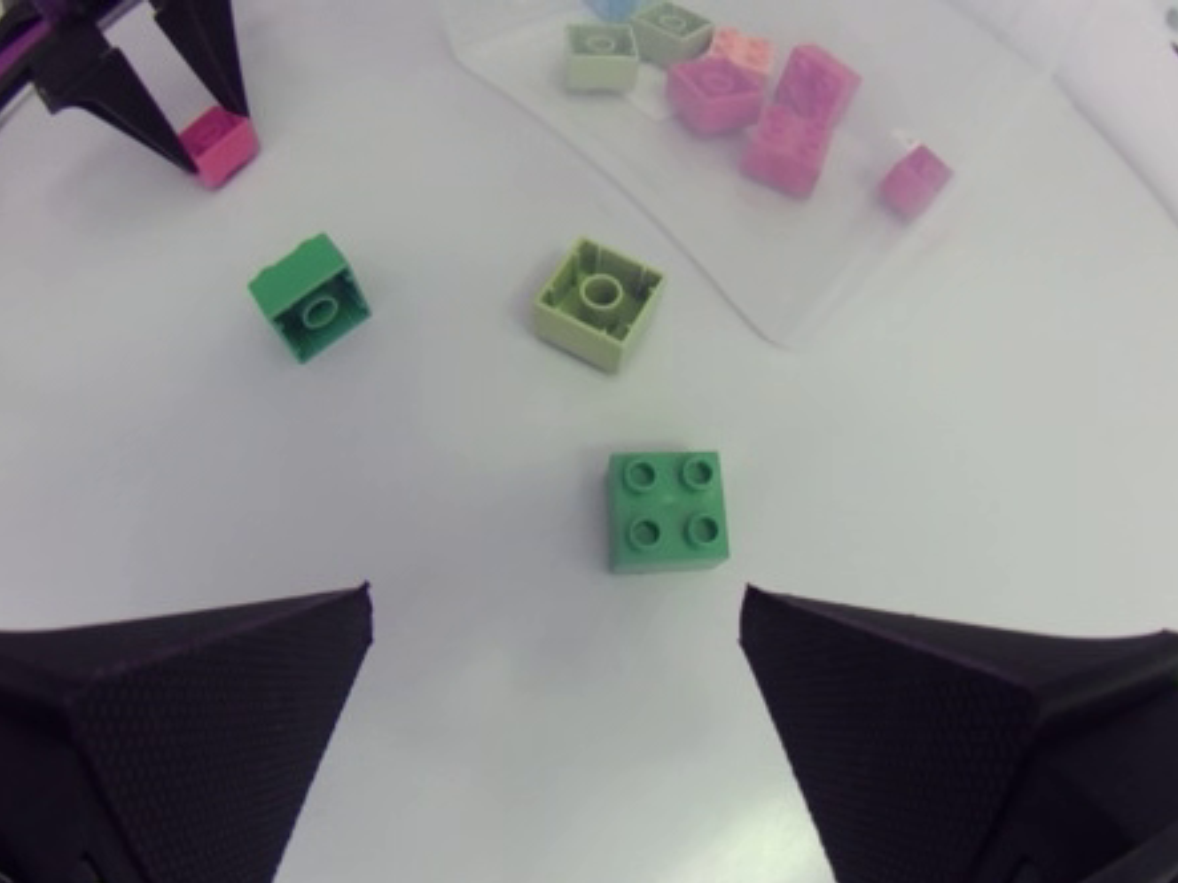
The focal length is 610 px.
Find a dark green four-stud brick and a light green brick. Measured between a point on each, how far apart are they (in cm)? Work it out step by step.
Dark green four-stud brick: pixel (671, 511), depth ~ 16.4 cm
Light green brick: pixel (599, 301), depth ~ 19.4 cm
Offset across the image ~ 6.8 cm
Depth offset = 19.4 - 16.4 = 3.0 cm
Distance = sqrt(offset across the image**2 + depth offset**2) = sqrt(6.8**2 + 3.0**2) = 7.4 cm
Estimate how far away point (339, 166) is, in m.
0.232
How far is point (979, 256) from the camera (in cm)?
22.5
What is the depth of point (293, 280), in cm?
17.3
